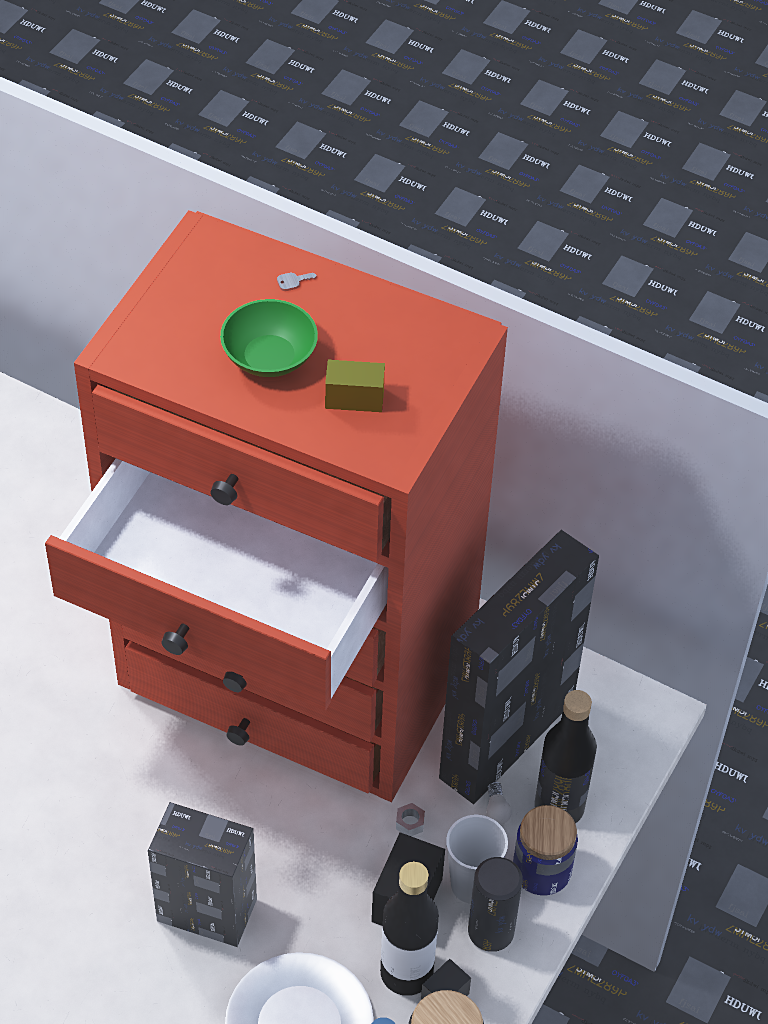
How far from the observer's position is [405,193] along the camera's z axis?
448.5cm

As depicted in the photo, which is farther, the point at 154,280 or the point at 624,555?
the point at 624,555

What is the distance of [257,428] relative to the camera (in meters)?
2.146

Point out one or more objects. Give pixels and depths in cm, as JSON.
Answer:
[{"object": "bowl", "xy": [269, 337], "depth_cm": 221.2}, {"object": "nut", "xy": [413, 812], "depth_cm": 256.2}]

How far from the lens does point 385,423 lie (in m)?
2.153

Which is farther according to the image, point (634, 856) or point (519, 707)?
point (634, 856)

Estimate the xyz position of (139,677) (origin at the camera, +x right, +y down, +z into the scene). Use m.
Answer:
(-0.292, 0.198, 2.605)

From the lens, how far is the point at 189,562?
2.329 m

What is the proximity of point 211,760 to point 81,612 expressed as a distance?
27.3 cm

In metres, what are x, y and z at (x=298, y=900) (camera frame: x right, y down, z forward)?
(-0.098, 0.446, 2.500)

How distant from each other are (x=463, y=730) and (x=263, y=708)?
236mm

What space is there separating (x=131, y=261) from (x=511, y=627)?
0.771 metres

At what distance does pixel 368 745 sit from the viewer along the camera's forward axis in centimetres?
249.4

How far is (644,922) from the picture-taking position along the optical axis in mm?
3353

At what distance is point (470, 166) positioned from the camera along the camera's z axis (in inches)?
178.64

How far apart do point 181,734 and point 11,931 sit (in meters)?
0.317

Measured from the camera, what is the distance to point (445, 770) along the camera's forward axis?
2.575 meters

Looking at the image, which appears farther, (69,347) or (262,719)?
(69,347)
